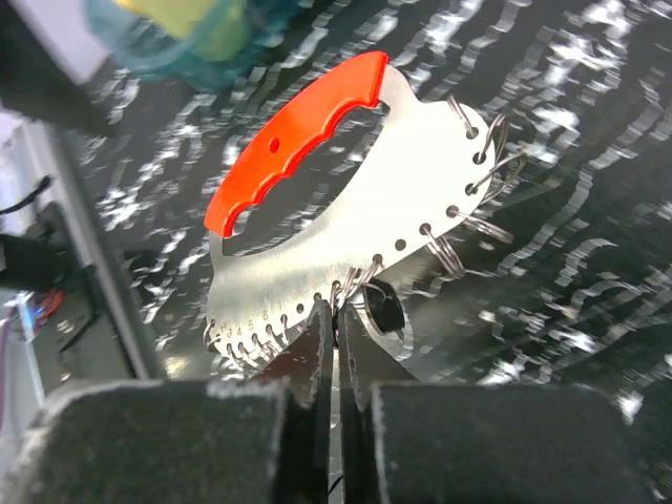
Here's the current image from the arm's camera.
Prompt: what depth is the spot at x=224, y=116 at
Measure in inches. Tell me briefly.
Response: Roughly 17.2 inches from the viewpoint.

Prompt: what depth is the spot at x=391, y=38 at
Measure in inches. Tell me briefly.
Response: Roughly 14.4 inches from the viewpoint.

Prompt: what depth is the spot at x=500, y=60 at
Measure in inches. Tell me briefly.
Response: Roughly 12.4 inches from the viewpoint.

Prompt: what depth is the spot at x=644, y=133 at
Measure in inches. Tell me briefly.
Response: Roughly 10.3 inches from the viewpoint.

Prompt: what depth is the spot at x=25, y=171 at
Measure in inches. Tell me briefly.
Response: Roughly 23.5 inches from the viewpoint.

Prompt: what depth is the spot at x=638, y=67 at
Measure in inches. Tell me briefly.
Response: Roughly 10.7 inches from the viewpoint.

Prompt: What distance is the spot at x=285, y=36 from the camera at, in inches? Tell me briefly.
Response: Maybe 16.8 inches.

Prompt: Can you estimate how far the spot at x=25, y=171 is from the spot at x=224, y=116, in inches? Tell me briefly.
Response: About 14.7 inches apart.

